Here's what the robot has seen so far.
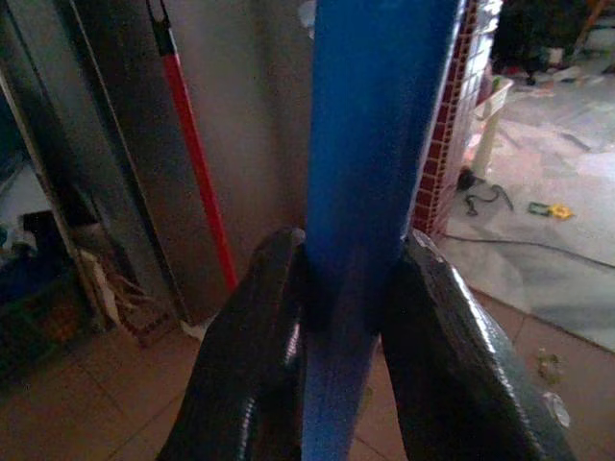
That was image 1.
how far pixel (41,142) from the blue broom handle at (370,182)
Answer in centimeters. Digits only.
105
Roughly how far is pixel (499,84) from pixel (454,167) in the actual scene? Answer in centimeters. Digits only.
47
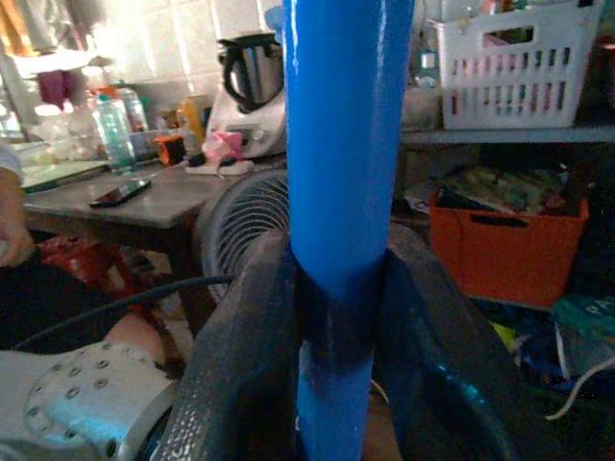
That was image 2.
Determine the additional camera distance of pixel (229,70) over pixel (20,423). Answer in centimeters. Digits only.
85
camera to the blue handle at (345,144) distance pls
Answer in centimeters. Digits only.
7
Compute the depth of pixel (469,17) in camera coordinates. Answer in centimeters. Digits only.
69
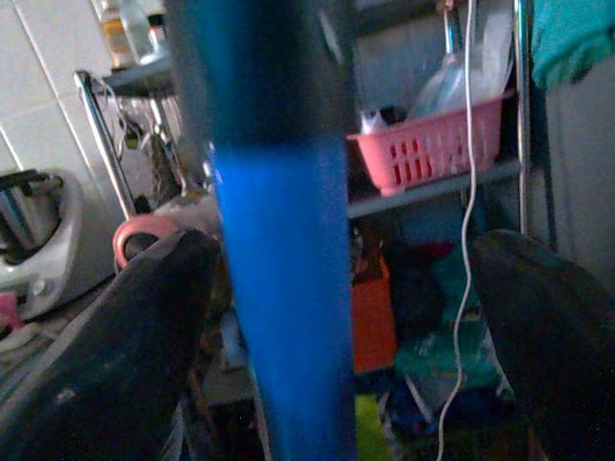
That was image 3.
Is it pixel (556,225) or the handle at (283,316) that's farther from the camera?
pixel (556,225)
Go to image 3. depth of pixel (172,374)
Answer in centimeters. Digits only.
7
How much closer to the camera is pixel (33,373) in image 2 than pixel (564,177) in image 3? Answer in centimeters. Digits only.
48
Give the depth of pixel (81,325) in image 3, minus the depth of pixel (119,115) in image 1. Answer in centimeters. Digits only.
-60
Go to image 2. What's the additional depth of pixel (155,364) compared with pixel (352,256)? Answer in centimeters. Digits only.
16
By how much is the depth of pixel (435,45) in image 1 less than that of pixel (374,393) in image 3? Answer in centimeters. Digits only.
83
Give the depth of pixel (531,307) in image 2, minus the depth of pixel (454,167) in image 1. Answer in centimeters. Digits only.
-29
